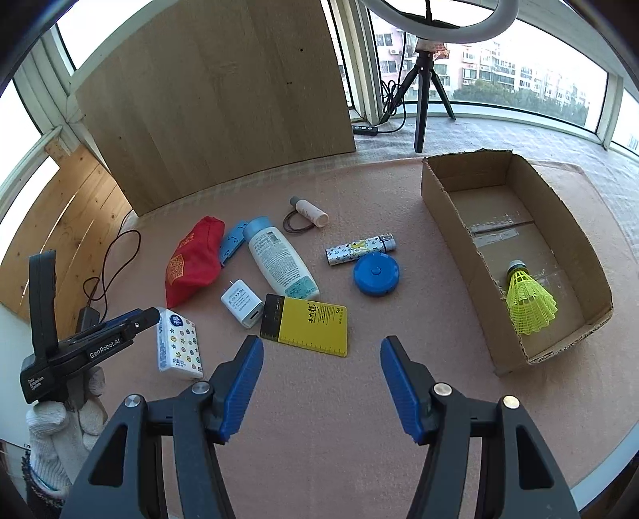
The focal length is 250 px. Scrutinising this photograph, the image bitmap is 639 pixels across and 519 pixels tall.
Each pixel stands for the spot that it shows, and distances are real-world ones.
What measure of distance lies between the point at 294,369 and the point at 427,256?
0.193 metres

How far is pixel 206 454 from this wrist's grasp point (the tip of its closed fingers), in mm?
89

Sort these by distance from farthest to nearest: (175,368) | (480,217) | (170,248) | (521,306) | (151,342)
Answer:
(170,248) → (151,342) → (480,217) → (175,368) → (521,306)

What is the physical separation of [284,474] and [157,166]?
0.572m

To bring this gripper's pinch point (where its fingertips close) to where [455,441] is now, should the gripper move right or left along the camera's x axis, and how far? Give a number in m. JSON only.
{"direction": "right", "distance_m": 0.036}

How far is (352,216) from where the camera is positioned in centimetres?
31.8

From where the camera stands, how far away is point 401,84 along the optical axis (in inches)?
13.60

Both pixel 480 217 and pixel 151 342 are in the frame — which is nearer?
pixel 480 217

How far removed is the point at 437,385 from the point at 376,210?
0.274 meters

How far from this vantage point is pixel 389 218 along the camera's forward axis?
0.303 m

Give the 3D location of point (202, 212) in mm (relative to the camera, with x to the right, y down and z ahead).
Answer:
(-220, -120, 411)

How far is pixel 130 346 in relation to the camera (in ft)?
0.977

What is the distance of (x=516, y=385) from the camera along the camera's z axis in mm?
168

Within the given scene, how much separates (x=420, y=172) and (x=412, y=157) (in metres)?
0.043

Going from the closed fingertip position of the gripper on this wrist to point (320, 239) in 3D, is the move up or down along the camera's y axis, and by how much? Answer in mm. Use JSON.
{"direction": "up", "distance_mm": 84}

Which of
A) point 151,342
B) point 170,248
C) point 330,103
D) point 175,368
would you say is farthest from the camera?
point 170,248

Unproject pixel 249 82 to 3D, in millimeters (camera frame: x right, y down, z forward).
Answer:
(-116, -317, 297)

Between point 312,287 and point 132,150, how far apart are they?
0.495 metres

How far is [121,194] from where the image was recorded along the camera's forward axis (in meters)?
0.502

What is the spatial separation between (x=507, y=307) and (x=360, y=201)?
0.237 meters

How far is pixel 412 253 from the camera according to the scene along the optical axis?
10.63 inches

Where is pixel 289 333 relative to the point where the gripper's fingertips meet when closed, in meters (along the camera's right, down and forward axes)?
(-0.034, 0.023, 0.121)

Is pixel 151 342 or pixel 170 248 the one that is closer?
pixel 151 342

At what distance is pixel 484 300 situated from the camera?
0.193 m

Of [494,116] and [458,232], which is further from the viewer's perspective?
[494,116]

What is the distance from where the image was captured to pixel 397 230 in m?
0.291

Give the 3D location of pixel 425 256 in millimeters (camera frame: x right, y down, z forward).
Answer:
(120, -23, 264)
